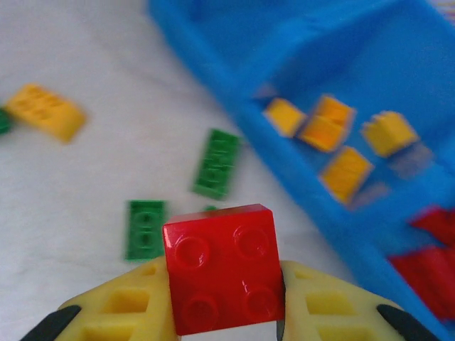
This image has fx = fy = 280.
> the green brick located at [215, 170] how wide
1.2 inches
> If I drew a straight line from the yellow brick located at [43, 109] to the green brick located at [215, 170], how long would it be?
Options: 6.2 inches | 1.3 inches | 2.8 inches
6.2 inches
